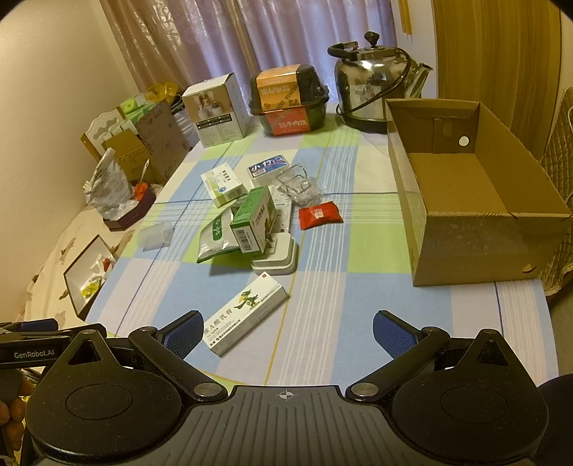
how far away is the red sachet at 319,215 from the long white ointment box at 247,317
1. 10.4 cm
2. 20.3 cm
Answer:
2
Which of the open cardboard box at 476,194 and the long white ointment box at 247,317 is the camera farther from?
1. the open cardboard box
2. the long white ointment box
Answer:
1
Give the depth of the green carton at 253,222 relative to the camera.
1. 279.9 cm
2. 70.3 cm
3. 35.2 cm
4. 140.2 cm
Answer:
3
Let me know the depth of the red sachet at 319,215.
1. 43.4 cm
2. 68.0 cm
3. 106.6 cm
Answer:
1
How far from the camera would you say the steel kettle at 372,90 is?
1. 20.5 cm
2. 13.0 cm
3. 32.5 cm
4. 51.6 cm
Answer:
4
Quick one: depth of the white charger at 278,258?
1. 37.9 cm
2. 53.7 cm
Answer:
1
